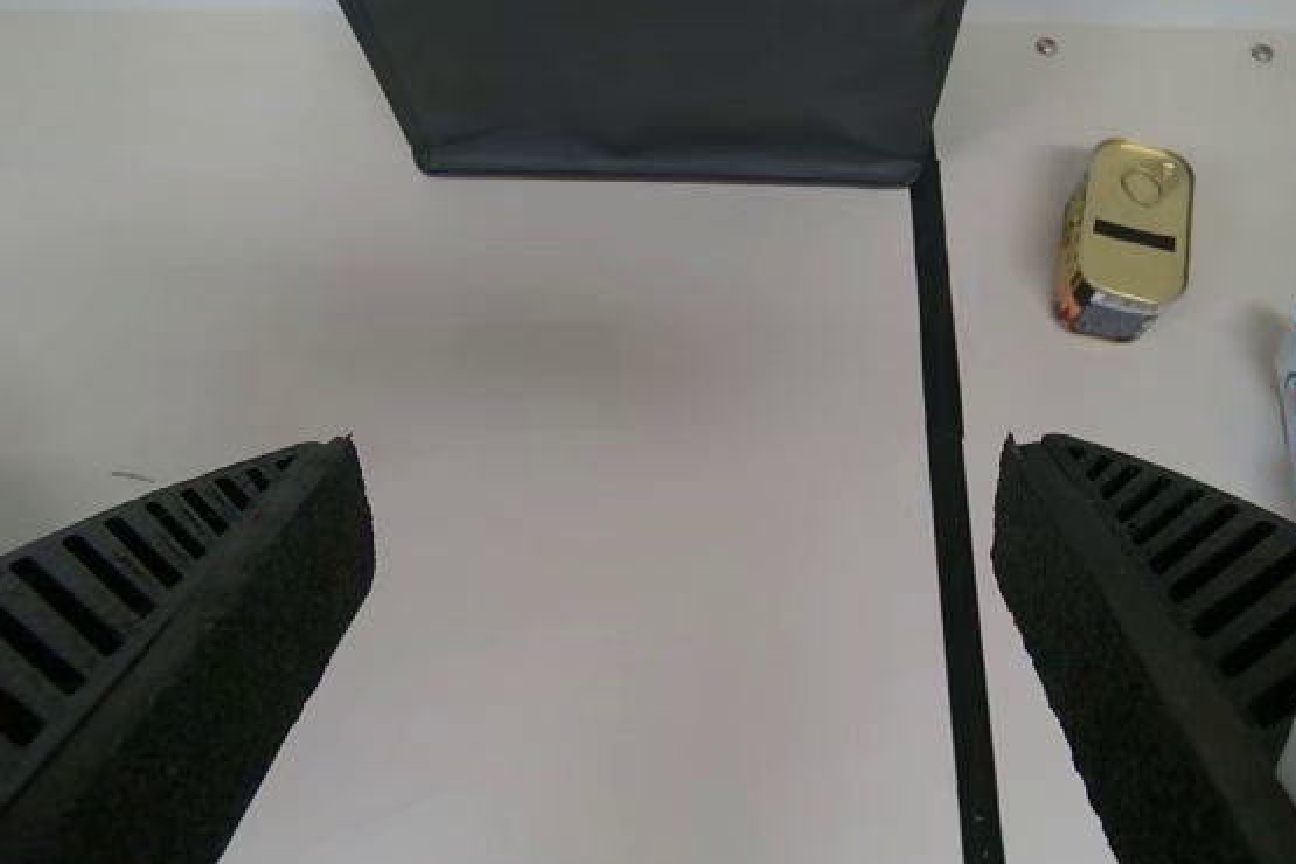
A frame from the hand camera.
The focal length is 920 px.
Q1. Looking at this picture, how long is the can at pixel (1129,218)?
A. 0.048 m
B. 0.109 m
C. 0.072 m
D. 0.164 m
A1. B

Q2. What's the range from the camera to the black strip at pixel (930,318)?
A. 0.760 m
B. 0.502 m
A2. B

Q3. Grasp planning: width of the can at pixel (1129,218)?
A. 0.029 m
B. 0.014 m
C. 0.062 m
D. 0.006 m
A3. C

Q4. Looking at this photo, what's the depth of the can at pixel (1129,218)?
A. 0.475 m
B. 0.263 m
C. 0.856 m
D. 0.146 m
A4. A

